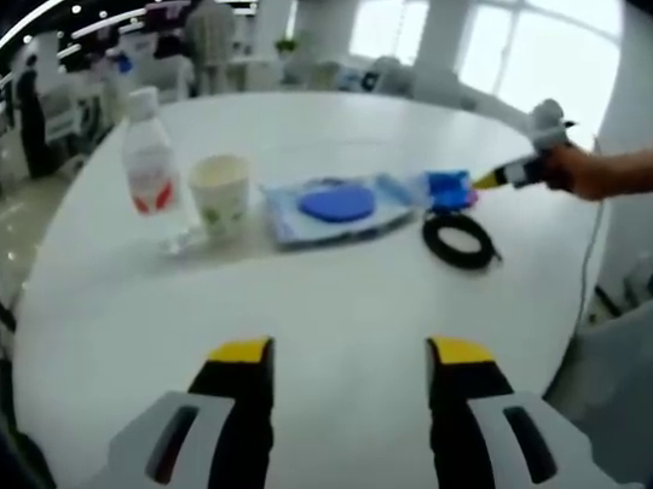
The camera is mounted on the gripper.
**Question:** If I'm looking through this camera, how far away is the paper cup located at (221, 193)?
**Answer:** 22.0 centimetres

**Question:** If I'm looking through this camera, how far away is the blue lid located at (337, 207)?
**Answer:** 31.8 centimetres

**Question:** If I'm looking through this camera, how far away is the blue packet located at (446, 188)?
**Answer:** 38.7 centimetres

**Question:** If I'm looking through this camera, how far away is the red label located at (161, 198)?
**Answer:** 19.9 centimetres

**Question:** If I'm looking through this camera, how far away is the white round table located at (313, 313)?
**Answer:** 22.1 centimetres

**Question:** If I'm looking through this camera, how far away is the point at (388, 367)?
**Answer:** 18.8 centimetres

